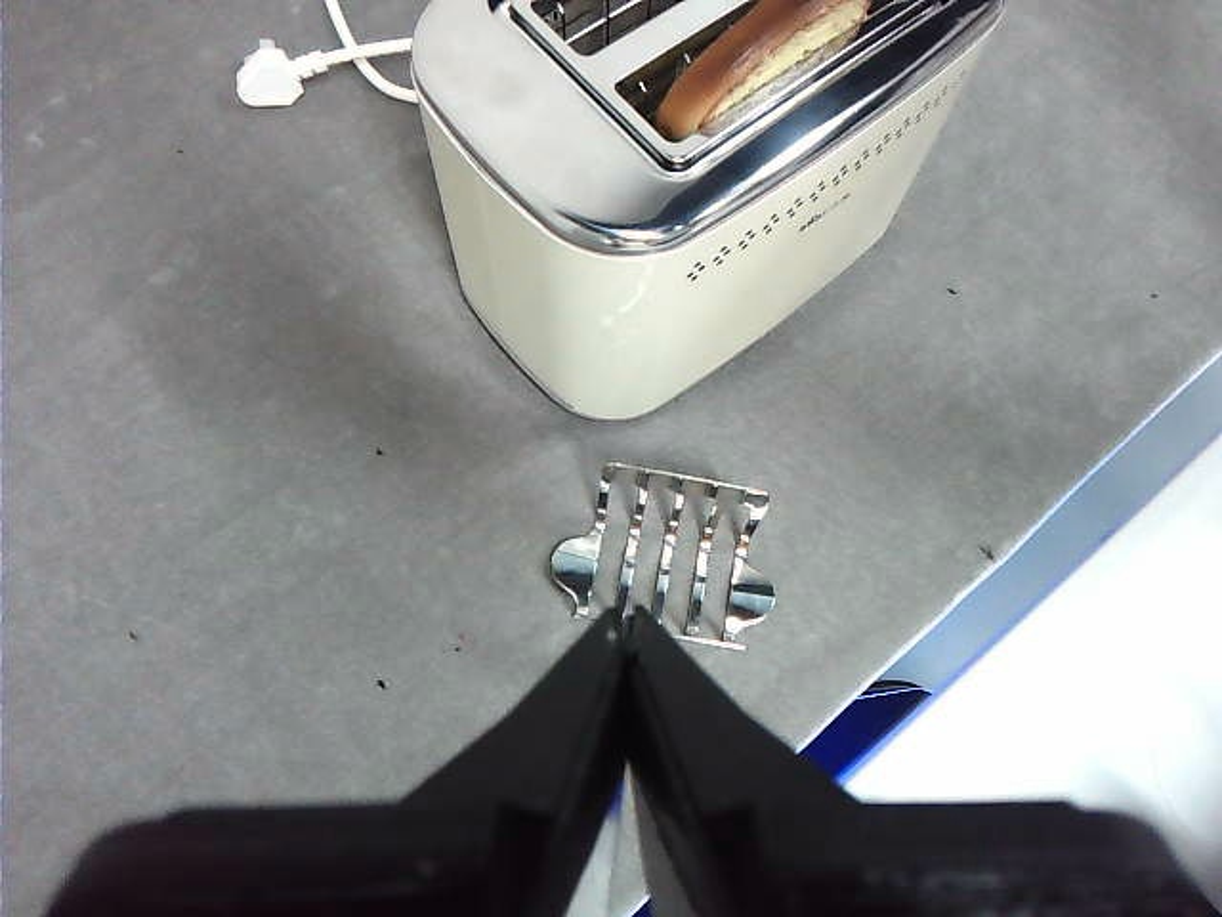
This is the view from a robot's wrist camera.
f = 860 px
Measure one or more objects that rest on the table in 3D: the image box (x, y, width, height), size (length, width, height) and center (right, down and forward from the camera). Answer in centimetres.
1. white power plug: [237, 38, 67, 69]; [3.5, 2.9, 2.7]; [-21.2, -23.1, 54.4] cm

